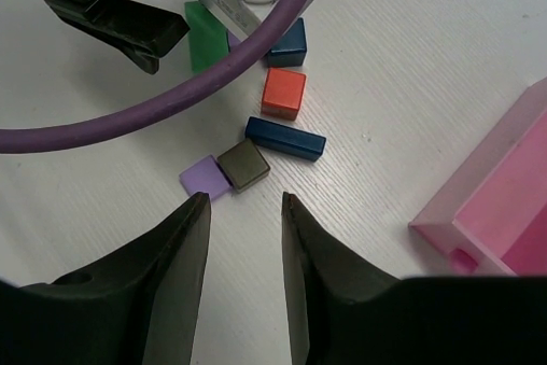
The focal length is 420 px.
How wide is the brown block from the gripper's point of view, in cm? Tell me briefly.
roughly 3.0 centimetres

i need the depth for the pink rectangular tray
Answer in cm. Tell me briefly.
Estimated at 33.8 centimetres.

